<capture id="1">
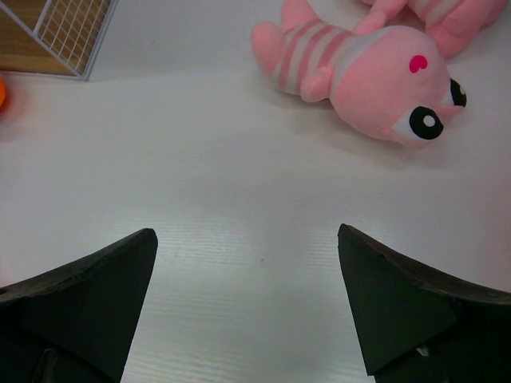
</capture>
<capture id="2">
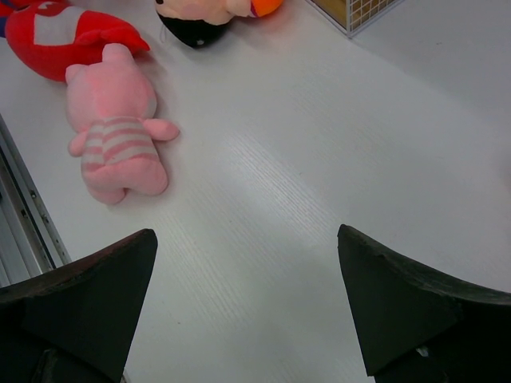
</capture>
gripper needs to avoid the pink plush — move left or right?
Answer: right
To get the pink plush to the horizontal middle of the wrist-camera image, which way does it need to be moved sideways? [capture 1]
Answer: left
